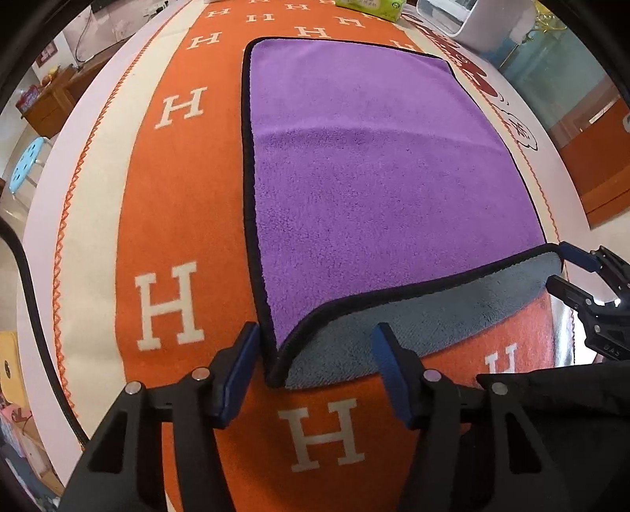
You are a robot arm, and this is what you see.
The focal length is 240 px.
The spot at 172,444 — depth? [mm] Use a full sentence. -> In camera coordinates, the spot at 172,444 has a depth of 99 millimetres.
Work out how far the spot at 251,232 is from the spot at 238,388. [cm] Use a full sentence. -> Measured in 3D, the distance from the spot at 251,232 to the spot at 238,388 is 8.5 centimetres.
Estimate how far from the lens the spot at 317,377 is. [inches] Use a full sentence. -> Seen from the camera, the spot at 317,377 lies at a depth of 4.2 inches.
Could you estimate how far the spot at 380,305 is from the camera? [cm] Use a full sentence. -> Looking through the camera, the spot at 380,305 is about 11.8 centimetres away.
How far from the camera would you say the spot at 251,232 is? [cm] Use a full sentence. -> Along the camera's viewing axis, the spot at 251,232 is 13.3 centimetres out.
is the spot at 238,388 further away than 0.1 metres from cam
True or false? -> false
